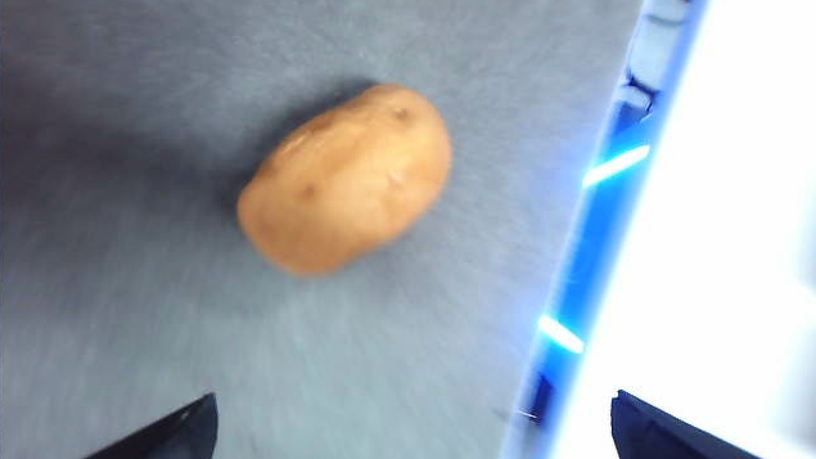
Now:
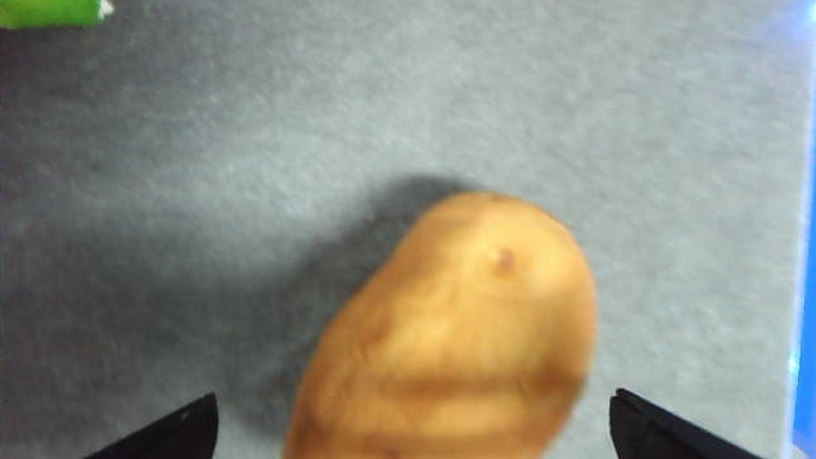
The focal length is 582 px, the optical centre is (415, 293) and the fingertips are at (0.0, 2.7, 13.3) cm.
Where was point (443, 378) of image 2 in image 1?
[351, 154]
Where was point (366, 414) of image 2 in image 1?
[303, 162]
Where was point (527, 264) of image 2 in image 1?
[414, 118]
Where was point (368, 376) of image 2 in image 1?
[310, 143]
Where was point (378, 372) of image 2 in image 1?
[317, 142]
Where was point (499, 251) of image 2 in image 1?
[401, 108]
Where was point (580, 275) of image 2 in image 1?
[442, 136]
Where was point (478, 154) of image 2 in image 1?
[410, 79]
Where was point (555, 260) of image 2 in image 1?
[430, 124]
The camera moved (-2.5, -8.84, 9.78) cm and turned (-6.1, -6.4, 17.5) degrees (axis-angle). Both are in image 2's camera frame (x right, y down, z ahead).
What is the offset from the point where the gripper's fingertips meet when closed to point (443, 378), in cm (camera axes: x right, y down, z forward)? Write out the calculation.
Match in image 1: (351, 154)
Lens distortion: small
With the camera's turn undone = (351, 154) rotated by (6.1, 6.4, -17.5) degrees = (365, 106)
Parallax in y = 106 − 378 = -272 px
Pixels from centre = 106 − 293 = -187 px
Depth = (focal length × move down − pixels from centre × move ahead) / parallax = (582 × (-8.84) − (-187) × 9.78) / (-272) = (-5144.88 − (-1828.86)) / (-272) = -3316.02 / (-272) = 12.2 cm
Right of the camera = (x − centre x) × depth / focal length = (443 − 415) × 12.2 / 582 = 0.6 cm
Down from the camera = (y − centre y) × depth / focal length = (378 − 293) × 12.2 / 582 = 1.8 cm
From the fingertips = (right, down, depth) − fingertips = (0.6, 1.8, 12.2) − (0.0, 2.7, 13.3) = (0.6, -0.9, -1.1) cm
Between the fingers? maybe
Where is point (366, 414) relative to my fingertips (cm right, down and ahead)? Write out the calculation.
Match in image 1: (303, 162)
Lens distortion: small
With the camera's turn undone = (303, 162) rotated by (6.1, 6.4, -17.5) degrees = (323, 130)
Parallax in y = 130 − 414 = -284 px
Pixels from centre = 130 − 293 = -163 px
Depth = (focal length × move down − pixels from centre × move ahead) / parallax = (582 × (-8.84) − (-163) × 9.78) / (-284) = (-5144.88 − (-1594.14)) / (-284) = -3550.74 / (-284) = 12.5 cm
Right of the camera = (x − centre x) × depth / focal length = (366 − 415) × 12.5 / 582 = -1.1 cm
Down from the camera = (y − centre y) × depth / focal length = (414 − 293) × 12.5 / 582 = 2.6 cm
From the fingertips = (right, down, depth) − fingertips = (-1.1, 2.6, 12.5) − (0.0, 2.7, 13.3) = (-1.1, -0.1, -0.8) cm
Between the fingers? yes
